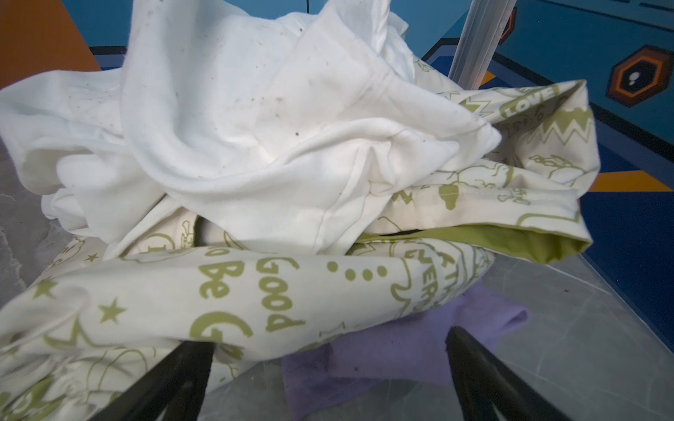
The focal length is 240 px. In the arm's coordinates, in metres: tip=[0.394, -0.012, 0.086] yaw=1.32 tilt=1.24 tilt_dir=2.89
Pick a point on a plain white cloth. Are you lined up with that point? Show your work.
Plain white cloth: at (255, 109)
Spot straight below the gripper: (326, 338)
Error right in the picture ~ -0.036 m
Error up in the picture ~ 0.085 m
Picture right, in the arm's axes = (cos(yaw), sin(yaw)) = (cos(1.32), sin(1.32)) = (0.248, 0.969)
Picture up, in the arm's axes = (-sin(yaw), cos(yaw)) = (-0.969, 0.248)
Move = error right * picture right + error up * picture up = -0.036 * (0.248, 0.969) + 0.085 * (-0.969, 0.248) = (-0.091, -0.014) m
New position = tip + move = (0.394, -0.012) + (-0.091, -0.014) = (0.303, -0.026) m
Length of the move = sqrt((-0.091)**2 + (-0.014)**2) = 0.092 m
Lined up (within 0.02 m)? 0.092 >= 0.02, so no
